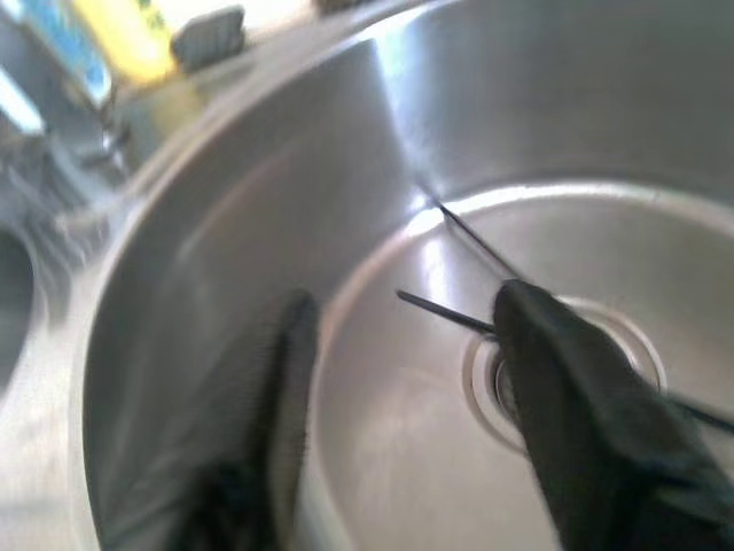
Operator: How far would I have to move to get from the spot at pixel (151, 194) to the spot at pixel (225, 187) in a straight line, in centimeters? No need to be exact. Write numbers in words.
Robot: four centimetres
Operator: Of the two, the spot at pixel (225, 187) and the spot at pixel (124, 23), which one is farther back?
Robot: the spot at pixel (124, 23)
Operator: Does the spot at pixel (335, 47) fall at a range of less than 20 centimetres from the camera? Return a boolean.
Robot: false
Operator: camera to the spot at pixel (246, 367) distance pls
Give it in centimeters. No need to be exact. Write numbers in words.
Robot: seven centimetres
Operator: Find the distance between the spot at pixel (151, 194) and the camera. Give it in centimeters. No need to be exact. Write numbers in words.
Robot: twenty-two centimetres
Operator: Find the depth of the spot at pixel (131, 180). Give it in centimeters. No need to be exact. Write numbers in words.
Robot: twenty-three centimetres
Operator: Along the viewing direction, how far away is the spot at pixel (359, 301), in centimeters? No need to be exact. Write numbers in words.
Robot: thirty centimetres
